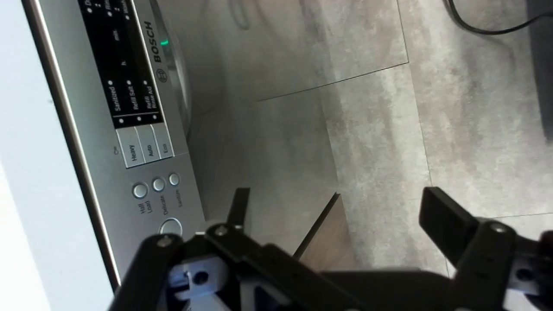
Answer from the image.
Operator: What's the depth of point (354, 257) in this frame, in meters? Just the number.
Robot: 0.966
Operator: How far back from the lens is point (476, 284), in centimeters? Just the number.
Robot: 8.0
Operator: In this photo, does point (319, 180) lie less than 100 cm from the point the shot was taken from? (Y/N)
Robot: Y
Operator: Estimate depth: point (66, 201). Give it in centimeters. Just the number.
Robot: 19.4
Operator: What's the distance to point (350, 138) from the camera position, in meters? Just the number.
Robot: 0.977
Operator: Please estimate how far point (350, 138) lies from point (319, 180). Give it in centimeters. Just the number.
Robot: 25.9
